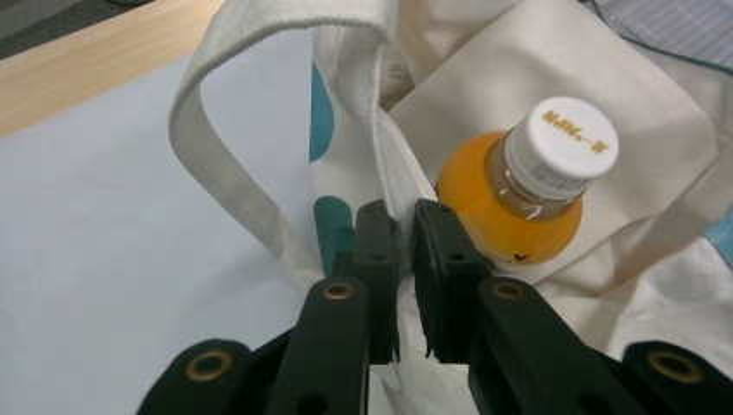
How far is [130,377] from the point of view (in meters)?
0.224

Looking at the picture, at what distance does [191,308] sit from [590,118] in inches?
9.49

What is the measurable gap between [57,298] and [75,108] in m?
0.151

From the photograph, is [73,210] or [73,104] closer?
[73,210]

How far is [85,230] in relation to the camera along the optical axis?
0.255m

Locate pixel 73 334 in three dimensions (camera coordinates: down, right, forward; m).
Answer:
(0.079, -0.181, 0.230)

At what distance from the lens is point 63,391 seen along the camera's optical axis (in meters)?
0.218

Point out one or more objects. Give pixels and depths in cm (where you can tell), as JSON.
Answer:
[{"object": "handle strap", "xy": [227, 177]}, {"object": "bottle", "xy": [519, 196], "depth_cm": 13.0}]

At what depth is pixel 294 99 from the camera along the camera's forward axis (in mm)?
311

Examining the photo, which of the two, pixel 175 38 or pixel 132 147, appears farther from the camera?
pixel 175 38

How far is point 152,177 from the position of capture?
27.4 cm

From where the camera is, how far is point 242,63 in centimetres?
32.1

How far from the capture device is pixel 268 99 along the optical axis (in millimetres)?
309

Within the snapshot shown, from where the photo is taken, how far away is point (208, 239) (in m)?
0.260

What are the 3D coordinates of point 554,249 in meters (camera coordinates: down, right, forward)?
(0.017, 0.074, 0.145)

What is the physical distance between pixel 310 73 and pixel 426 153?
0.134 meters

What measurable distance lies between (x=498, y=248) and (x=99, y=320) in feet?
0.799
